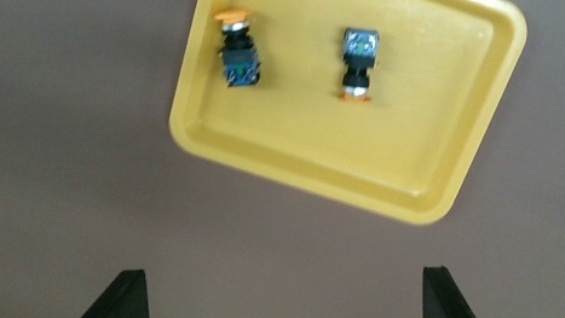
Prompt: how far do I still have to push forward to be even with the mustard yellow plastic tray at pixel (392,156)
Reply in plain English.
Response: Around 14.9 inches forward.

Prompt: Estimate the left/right move needed to align the gripper with the mustard yellow plastic tray. Reply in plain English.
Response: About 4.1 inches to the right, I think.

